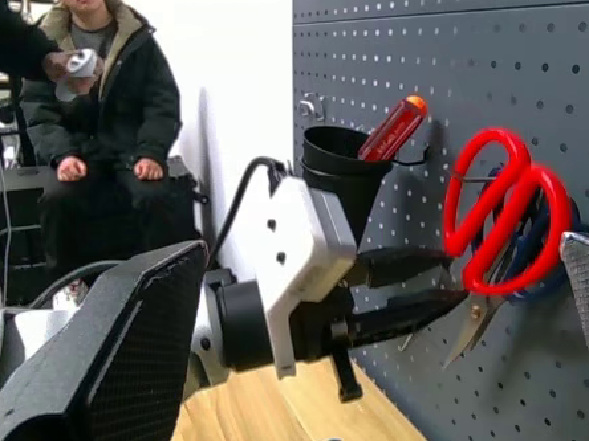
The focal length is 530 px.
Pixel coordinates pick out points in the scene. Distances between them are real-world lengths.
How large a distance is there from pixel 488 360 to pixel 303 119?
436mm

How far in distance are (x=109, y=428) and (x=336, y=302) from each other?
225 millimetres

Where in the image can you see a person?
(97,106)

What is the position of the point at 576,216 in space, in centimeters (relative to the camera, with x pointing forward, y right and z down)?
(29.3, 16.5, -0.3)

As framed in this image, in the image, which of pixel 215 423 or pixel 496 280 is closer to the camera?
pixel 496 280

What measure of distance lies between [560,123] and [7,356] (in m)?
0.33

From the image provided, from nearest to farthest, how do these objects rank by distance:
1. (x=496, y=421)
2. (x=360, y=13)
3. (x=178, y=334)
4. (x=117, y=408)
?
(x=117, y=408) → (x=178, y=334) → (x=496, y=421) → (x=360, y=13)

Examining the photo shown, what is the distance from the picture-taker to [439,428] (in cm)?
49.6

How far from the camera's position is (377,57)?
51.2 cm

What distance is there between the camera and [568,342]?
1.087 feet

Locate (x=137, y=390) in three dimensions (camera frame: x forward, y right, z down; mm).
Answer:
(72, -21, 23)

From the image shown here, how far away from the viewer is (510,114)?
35.0 centimetres

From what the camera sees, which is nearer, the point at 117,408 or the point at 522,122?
the point at 117,408

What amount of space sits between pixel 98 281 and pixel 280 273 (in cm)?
17.0

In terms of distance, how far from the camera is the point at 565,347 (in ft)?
1.10

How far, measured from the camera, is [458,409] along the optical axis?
467 mm

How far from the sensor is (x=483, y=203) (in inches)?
11.61

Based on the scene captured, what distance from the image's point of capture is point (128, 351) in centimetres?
7.0
